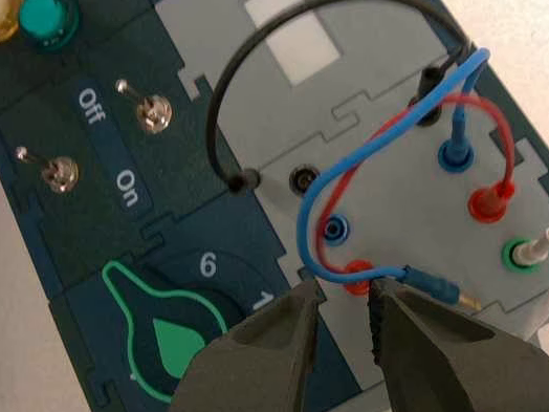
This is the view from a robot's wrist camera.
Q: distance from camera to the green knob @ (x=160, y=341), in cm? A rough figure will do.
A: Roughly 17cm.
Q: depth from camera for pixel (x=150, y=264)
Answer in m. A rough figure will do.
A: Roughly 0.20m.
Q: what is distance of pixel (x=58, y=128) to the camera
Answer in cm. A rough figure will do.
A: Roughly 22cm.
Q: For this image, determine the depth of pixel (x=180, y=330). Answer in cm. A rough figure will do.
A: Roughly 17cm.
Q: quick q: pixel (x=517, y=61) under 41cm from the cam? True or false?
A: True.
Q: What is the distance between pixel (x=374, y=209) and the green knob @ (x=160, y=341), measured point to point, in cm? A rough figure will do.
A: Roughly 9cm.
